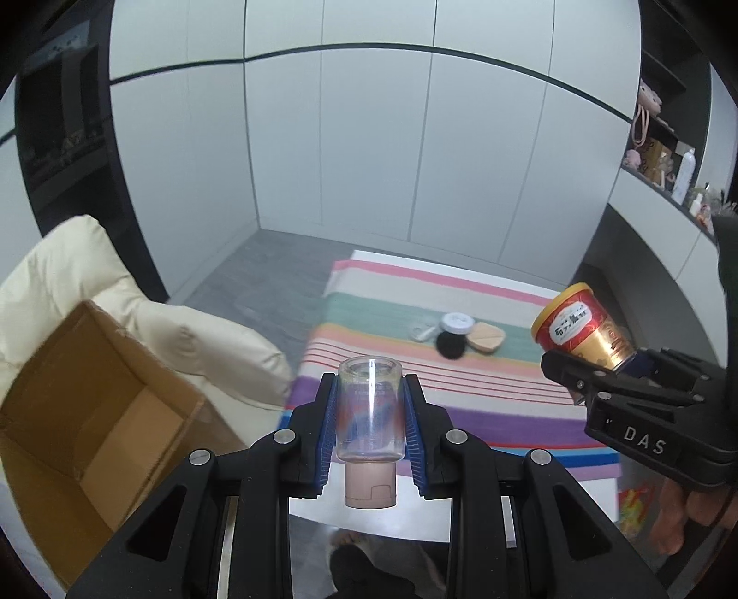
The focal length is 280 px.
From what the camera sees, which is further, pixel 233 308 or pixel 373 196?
pixel 373 196

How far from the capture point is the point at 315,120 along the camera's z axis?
1060 mm

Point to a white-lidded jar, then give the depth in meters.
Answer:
(457, 321), 0.463 meters

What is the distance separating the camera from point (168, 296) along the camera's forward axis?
1.017m

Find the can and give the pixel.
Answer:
[578,332]

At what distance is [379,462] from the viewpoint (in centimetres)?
9.3

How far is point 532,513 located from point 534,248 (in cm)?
140.9

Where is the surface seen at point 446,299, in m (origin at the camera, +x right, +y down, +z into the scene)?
(0.155, -0.023, 0.539)

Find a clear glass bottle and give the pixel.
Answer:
(369, 411)

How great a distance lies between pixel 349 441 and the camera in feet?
0.313

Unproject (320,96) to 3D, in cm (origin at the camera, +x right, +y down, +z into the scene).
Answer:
(-20.2, -94.3, 97.0)

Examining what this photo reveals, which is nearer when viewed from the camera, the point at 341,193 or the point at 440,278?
the point at 440,278

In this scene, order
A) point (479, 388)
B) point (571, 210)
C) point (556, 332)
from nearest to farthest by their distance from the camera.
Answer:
point (556, 332), point (479, 388), point (571, 210)

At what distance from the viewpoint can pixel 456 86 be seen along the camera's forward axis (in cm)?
80.3

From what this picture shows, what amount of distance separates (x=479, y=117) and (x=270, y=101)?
0.946 m

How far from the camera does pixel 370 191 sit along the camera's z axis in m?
1.251

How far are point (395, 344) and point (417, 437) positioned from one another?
1.227ft

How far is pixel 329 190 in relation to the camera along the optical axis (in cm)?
130.3

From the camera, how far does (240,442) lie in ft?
0.823

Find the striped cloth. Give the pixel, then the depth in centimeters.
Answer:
(416, 304), 52.2 centimeters

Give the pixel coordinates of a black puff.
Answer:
(449,345)

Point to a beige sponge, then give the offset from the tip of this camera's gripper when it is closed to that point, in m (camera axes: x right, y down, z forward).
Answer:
[487, 336], offset (0.204, 0.007, 0.317)

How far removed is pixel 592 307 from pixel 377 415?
5.76 inches
